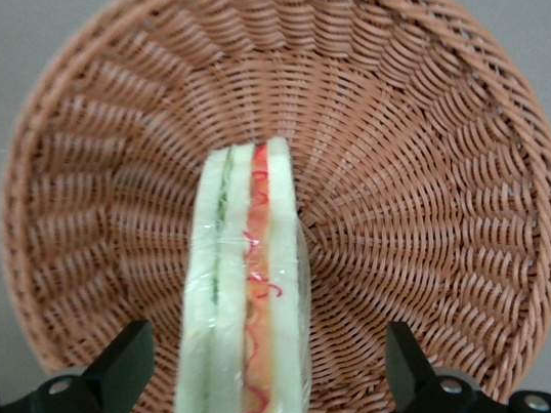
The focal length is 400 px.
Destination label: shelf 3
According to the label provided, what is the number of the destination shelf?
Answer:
Shelf 3.
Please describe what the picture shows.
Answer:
A sandwich in clear wrapping lies in a round, brown wicker basket, with two black gripper fingers at the lower edge of the view.
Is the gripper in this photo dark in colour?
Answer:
Yes, it is black.
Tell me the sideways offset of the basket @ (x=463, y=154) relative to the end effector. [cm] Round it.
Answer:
right 11 cm
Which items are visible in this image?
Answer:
A wrapped sandwich, a wicker basket and two gripper fingers.
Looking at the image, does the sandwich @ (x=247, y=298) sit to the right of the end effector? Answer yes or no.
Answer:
no
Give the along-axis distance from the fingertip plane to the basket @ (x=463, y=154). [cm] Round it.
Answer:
approximately 8 cm
